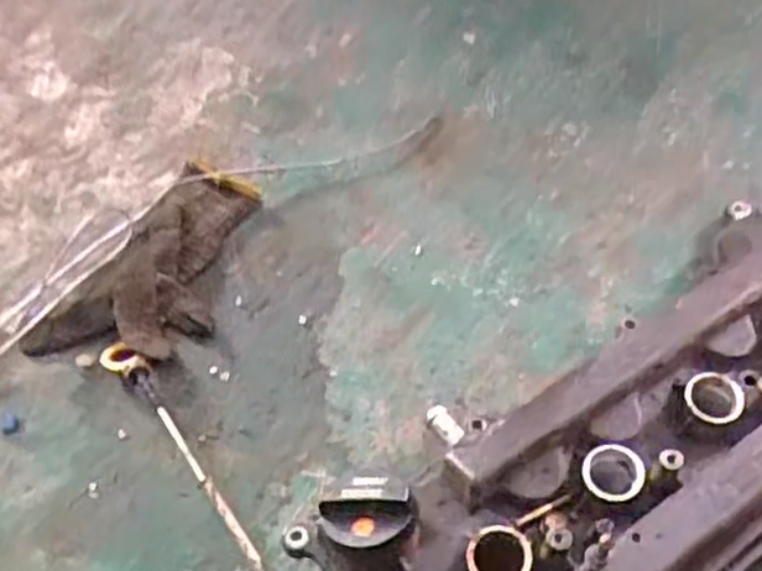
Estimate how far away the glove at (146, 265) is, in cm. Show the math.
Edges: (208, 165), (29, 357)
Actual size: about 19.8 cm
Size in pixels = sqrt((208 - 29)^2 + (357 - 165)^2) = 262 px
Focal length: about 850 px
Depth = focal length * actual size / size in pixels = 850 * 19.8 / 262 = 64.2 cm
